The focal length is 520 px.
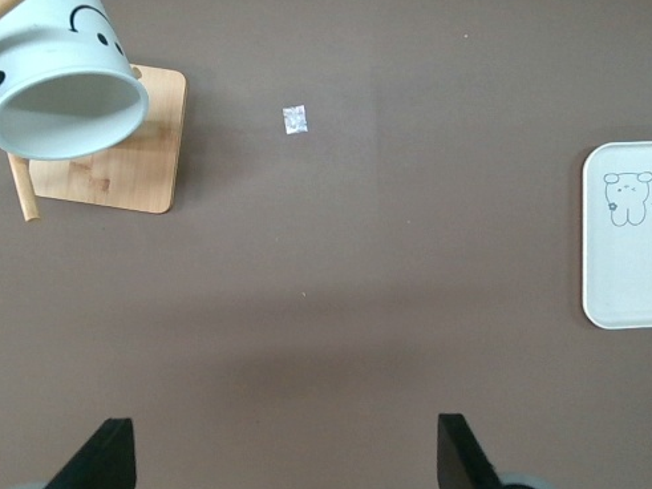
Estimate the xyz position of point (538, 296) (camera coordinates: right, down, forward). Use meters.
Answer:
(0.253, 0.062, 0.615)

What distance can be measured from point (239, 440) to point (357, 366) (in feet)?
0.551

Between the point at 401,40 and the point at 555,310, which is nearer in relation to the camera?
the point at 401,40

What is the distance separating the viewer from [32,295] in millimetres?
593

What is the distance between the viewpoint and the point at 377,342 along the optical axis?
613mm

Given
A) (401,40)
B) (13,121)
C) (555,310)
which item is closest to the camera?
(13,121)

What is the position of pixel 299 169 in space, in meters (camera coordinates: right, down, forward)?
(-0.030, -0.086, 0.590)

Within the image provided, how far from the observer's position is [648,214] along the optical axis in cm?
60.7

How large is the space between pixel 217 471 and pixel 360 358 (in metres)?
0.221

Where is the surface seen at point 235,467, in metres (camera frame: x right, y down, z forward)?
(-0.109, 0.268, 0.623)

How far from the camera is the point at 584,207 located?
0.603 m

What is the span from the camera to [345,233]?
59.9 centimetres

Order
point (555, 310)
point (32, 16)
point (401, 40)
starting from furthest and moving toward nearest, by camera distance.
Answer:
point (555, 310)
point (401, 40)
point (32, 16)

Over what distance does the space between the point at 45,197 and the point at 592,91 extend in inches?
25.20

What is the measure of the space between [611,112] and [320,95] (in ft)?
1.117

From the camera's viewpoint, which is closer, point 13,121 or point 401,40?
point 13,121

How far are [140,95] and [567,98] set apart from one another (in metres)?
0.493

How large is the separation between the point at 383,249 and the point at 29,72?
1.356 feet

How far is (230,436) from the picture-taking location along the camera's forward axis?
0.619 m

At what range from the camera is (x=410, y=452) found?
0.629 meters

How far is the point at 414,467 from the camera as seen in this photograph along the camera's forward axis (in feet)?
2.070

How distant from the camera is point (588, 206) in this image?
603mm
